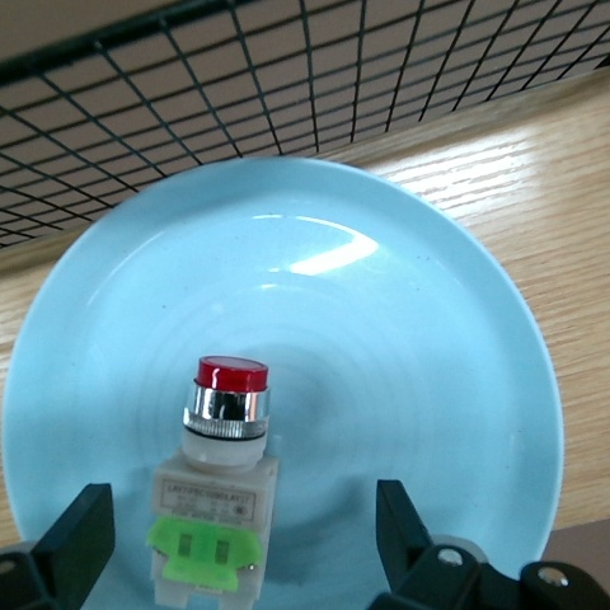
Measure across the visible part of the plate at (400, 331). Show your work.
Actual size ≈ 17.9 cm
Edge pixels: (6, 384), (555, 384)
Size in the image = 555 - 6 = 549 px
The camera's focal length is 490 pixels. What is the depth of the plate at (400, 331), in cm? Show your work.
Distance = focal length × actual size / size in the image = 490 × 17.9 / 549 = 16.0 cm
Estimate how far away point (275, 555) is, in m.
0.175
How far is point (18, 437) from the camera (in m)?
0.168
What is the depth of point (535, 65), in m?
0.158
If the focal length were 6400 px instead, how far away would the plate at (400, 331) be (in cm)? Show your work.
Distance = focal length × actual size / size in the image = 6400 × 17.9 / 549 = 208.7 cm
